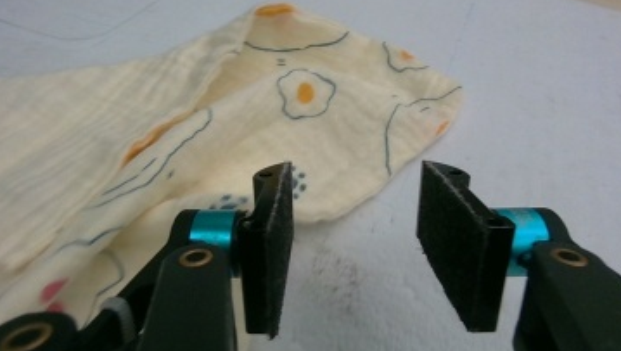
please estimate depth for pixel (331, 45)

I'd say 21.8 centimeters.

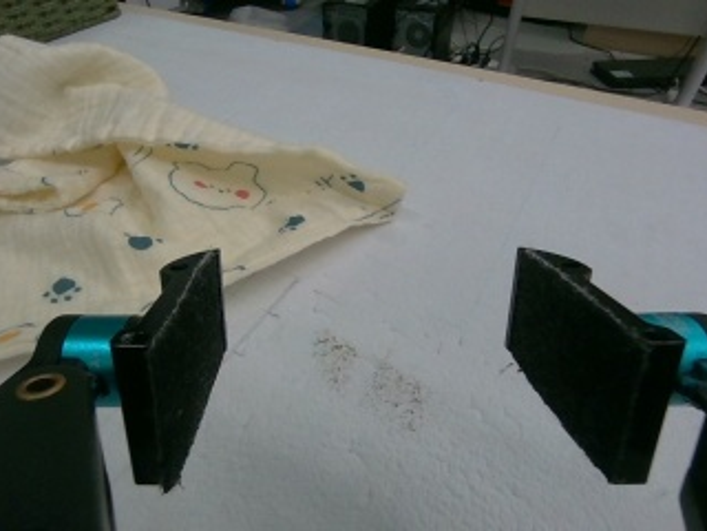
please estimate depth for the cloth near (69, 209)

I'd say 24.0 centimeters.

